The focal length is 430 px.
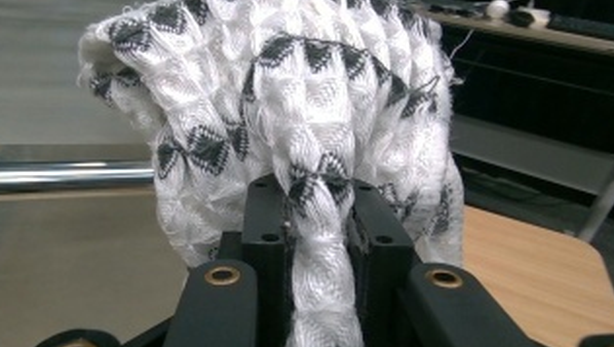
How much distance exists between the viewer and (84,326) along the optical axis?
28.0 cm

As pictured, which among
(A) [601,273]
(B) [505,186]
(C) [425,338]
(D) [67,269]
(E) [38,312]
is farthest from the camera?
(B) [505,186]

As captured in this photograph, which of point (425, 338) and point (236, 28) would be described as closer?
point (425, 338)

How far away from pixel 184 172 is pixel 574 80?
166.3 cm

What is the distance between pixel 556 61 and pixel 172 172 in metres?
1.65

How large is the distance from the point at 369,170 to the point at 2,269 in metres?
0.34

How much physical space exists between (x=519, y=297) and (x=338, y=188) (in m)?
0.36

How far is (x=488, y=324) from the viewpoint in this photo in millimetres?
61

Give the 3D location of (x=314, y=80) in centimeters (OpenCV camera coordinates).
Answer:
(0.1, -2.0, 9.5)

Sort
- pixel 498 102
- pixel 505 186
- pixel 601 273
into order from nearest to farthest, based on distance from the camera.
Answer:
pixel 601 273
pixel 498 102
pixel 505 186

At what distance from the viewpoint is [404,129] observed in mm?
115

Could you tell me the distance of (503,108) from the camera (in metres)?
1.61

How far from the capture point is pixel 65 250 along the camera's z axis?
34.3 centimetres

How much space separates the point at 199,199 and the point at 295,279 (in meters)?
0.03

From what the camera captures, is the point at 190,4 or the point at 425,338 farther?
the point at 190,4

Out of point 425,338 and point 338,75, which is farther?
point 338,75

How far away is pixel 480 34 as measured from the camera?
1105 millimetres

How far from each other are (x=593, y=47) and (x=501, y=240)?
85.1cm

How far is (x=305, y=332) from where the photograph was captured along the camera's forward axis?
7.5 cm

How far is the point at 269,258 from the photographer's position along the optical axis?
0.247 ft

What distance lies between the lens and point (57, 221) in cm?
37.5

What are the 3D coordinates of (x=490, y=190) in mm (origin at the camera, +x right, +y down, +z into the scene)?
(756, 71, 1817)

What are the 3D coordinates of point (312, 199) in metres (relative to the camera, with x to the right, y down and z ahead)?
(0.001, 0.005, 0.085)
